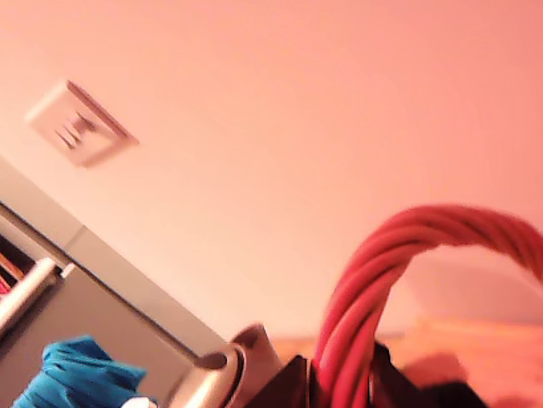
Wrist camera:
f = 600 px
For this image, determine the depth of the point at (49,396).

1.067 meters

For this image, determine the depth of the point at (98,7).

0.656 meters

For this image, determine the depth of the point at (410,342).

0.546 meters

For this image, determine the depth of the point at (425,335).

0.546 meters

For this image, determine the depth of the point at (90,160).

0.905 meters

